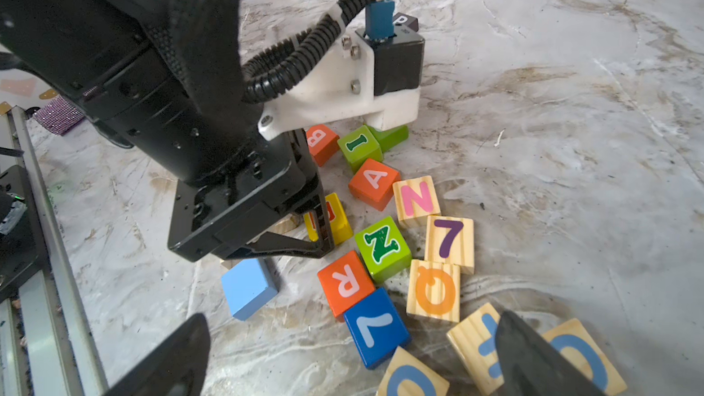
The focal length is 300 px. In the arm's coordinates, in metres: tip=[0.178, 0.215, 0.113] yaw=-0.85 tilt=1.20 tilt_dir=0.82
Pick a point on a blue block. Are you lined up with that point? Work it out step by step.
Blue block: pixel (379, 332)
Going straight down, the gripper lands at: (395, 373)
Error right in the image ≈ -0.007 m
Error up in the image ≈ 0.018 m
Image right, in the arm's axes = (cos(yaw), sin(yaw)) = (cos(-0.85), sin(-0.85)) = (0.660, -0.751)
Image up, in the arm's axes = (-sin(yaw), cos(yaw)) = (0.751, 0.660)
Move = error right * image right + error up * image up = -0.007 * (0.660, -0.751) + 0.018 * (0.751, 0.660) = (0.009, 0.017) m
Target = tip + move = (0.178, 0.215) + (0.009, 0.017) = (0.187, 0.232) m
Length of the move = sqrt(0.009^2 + 0.017^2) = 0.019 m
Lined up (within 0.02 m)? 0.019 < 0.02, so yes
